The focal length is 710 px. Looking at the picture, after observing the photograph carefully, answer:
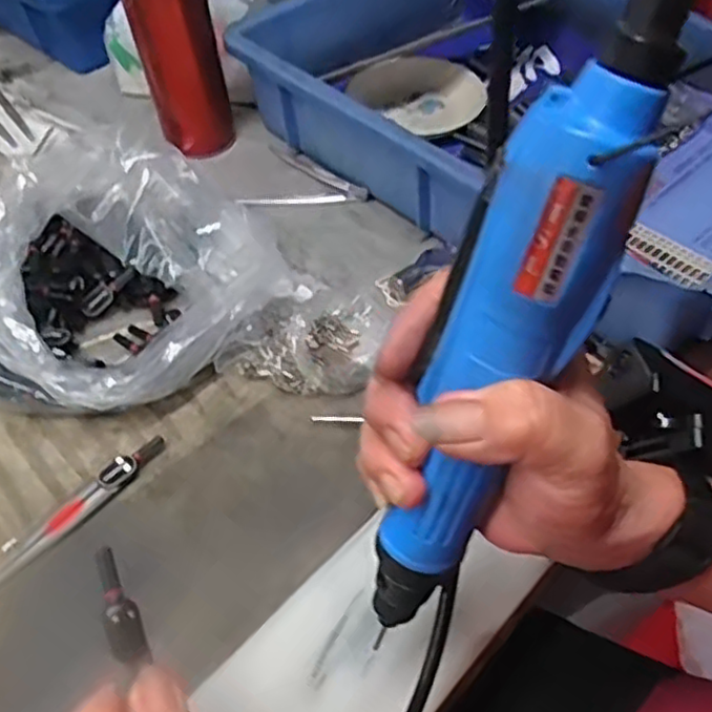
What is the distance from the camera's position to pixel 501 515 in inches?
9.45

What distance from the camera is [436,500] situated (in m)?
0.23

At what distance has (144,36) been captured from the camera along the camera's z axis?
1.929 ft

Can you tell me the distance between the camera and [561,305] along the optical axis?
0.615 feet

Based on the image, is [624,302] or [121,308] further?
[121,308]

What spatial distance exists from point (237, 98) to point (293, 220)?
17.2cm

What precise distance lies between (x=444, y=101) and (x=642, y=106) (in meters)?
0.55

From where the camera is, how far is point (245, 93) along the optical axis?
2.264ft

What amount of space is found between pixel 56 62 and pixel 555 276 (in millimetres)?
693

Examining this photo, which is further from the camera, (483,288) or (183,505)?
(183,505)

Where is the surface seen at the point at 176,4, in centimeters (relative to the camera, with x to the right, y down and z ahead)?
(-12.5, -24.5, 57.4)

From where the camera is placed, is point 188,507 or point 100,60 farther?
point 100,60

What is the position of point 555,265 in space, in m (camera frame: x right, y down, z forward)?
(0.051, -0.022, 0.181)

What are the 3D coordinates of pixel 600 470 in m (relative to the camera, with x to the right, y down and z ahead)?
(0.073, 0.035, 0.201)

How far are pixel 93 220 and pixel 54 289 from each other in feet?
0.18

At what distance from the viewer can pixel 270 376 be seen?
0.46 metres

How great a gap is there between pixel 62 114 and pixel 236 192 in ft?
0.62

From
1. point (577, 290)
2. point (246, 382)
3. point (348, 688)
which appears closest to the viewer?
point (577, 290)

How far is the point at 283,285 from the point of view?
1.701 ft

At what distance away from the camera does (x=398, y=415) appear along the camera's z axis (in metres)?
0.22

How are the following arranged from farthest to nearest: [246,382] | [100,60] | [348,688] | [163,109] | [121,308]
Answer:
[100,60]
[163,109]
[121,308]
[246,382]
[348,688]

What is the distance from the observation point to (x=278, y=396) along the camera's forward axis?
45.5cm

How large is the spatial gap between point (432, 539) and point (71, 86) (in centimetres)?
63.4
